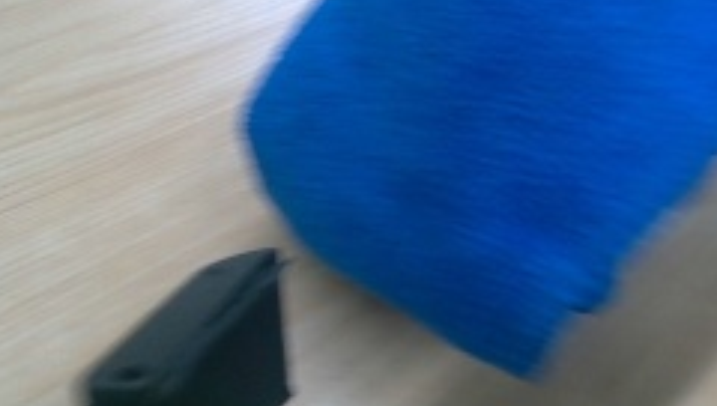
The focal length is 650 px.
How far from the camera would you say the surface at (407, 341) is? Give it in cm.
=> 15.1 cm, roughly.
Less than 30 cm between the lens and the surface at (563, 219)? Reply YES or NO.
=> YES.
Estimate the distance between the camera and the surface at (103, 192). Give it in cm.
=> Estimated at 18.6 cm.
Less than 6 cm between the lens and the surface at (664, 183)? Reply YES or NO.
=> NO.
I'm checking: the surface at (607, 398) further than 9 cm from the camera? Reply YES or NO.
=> YES.
